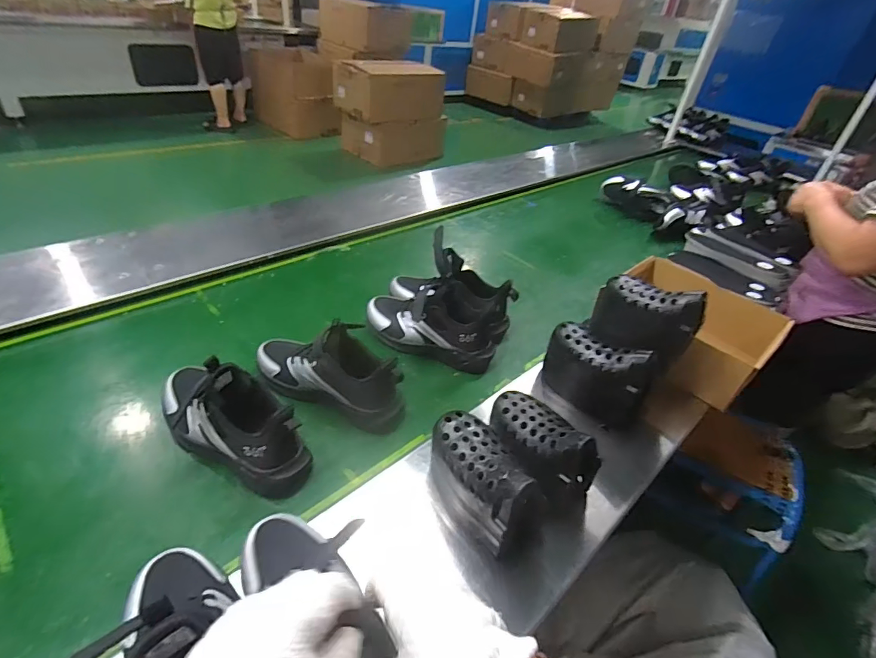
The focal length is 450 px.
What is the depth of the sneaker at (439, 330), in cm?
77.1
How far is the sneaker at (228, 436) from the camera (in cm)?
56.1
